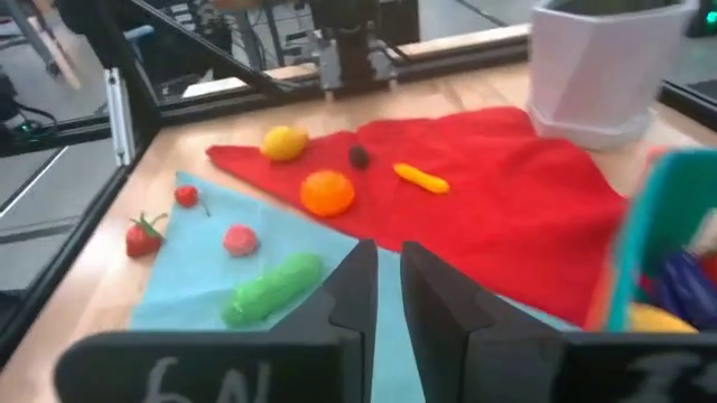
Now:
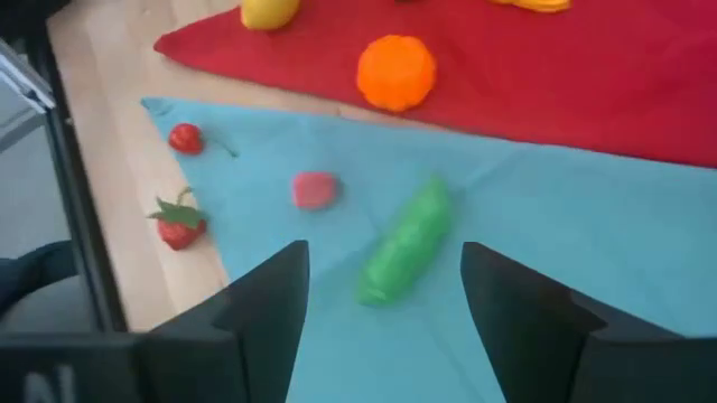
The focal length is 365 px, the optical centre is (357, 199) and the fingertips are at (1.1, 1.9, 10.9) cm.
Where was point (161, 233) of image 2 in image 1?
[128, 235]
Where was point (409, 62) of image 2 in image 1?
[332, 186]
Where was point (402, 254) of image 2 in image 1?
[267, 284]
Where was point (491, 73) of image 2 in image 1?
[385, 212]
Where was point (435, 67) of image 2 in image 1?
[351, 198]
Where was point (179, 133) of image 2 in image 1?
[184, 190]
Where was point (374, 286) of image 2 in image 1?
[237, 299]
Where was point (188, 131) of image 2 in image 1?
[190, 190]
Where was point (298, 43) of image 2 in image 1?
[287, 171]
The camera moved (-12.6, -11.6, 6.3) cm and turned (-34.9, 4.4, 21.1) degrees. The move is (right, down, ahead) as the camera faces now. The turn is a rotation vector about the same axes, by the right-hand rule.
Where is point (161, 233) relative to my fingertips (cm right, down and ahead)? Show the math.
Same point in image 1: (128, 235)
Lens distortion: small
Without the rotation = (128, 235) rotated by (34.9, -4.4, -21.1) degrees = (60, 100)
Parallax in y = 100 - 233 = -133 px
Pixels from centre = 100 - 199 = -99 px
Depth = (focal length · move down - pixels from centre · move ahead) / parallax = (365 · (-11.6) - (-99) · 6.3) / (-133) = (-4234 - (-623.7)) / (-133) = -3610.3 / (-133) = 27.1 cm
Right of the camera = (x - centre x) · depth / focal length = (161 - 357) · 27.1 / 365 = -14.6 cm
Down from the camera = (y - centre y) · depth / focal length = (233 - 199) · 27.1 / 365 = 2.5 cm
From the fingertips = (right, down, depth) - fingertips = (-14.6, 2.5, 27.1) - (1.1, 1.9, 10.9) = (-15.7, 0.6, 16.2) cm
If I closed now, would that point be between the fingertips? no
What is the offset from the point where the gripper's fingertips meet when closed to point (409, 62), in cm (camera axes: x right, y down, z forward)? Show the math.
Same point in image 1: (332, 186)
Lens distortion: small
Without the rotation = (332, 186) rotated by (34.9, -4.4, -21.1) degrees = (242, -50)
Parallax in x = 242 - 409 = -167 px
Pixels from centre = 242 - 357 = -115 px
Depth = (focal length · move right - pixels from centre · move ahead) / parallax = (365 · (-12.6) - (-115) · 6.3) / (-167) = (-4599 - (-724.5)) / (-167) = -3874.5 / (-167) = 23.2 cm
Right of the camera = (x - centre x) · depth / focal length = (409 - 357) · 23.2 / 365 = 3.3 cm
Down from the camera = (y - centre y) · depth / focal length = (62 - 199) · 23.2 / 365 = -8.7 cm
From the fingertips = (right, down, depth) - fingertips = (3.3, -8.7, 23.2) - (1.1, 1.9, 10.9) = (2.2, -10.6, 12.3) cm
If I closed now, would that point be between the fingertips? no
